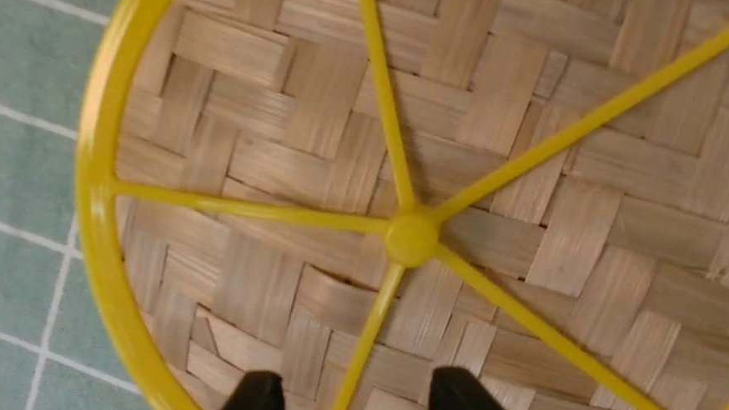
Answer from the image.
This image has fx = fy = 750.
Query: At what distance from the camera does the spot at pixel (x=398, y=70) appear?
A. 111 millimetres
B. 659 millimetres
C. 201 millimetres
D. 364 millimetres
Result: C
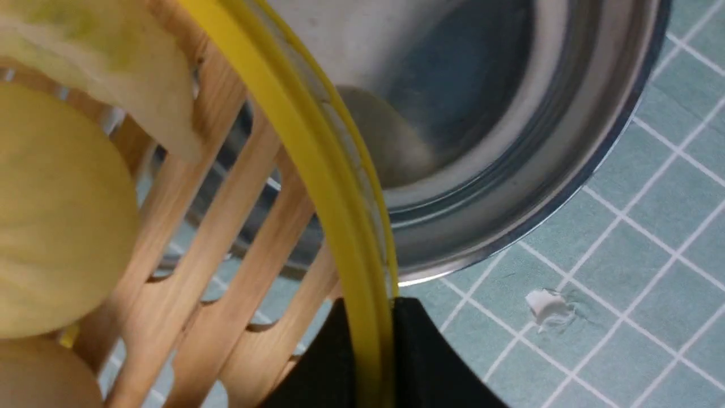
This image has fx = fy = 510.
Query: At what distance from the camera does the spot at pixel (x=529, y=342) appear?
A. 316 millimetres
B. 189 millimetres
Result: A
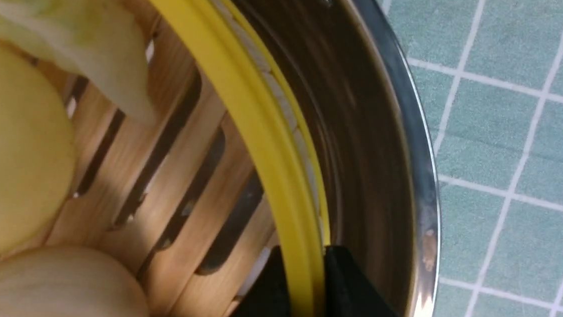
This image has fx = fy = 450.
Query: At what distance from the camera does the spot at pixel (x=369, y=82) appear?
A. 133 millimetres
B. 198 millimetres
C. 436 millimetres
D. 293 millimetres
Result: A
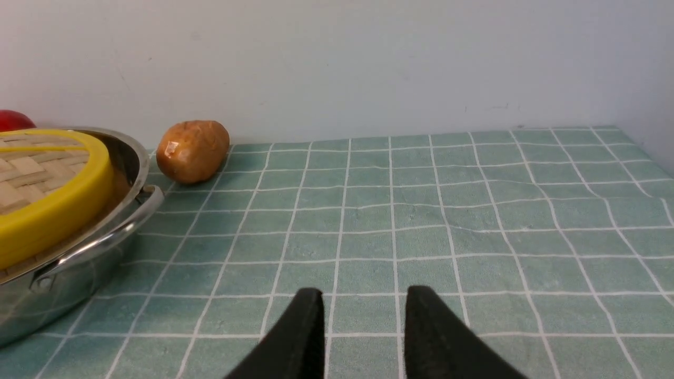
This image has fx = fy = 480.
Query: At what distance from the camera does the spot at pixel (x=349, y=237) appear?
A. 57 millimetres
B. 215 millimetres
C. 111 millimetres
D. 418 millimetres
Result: D
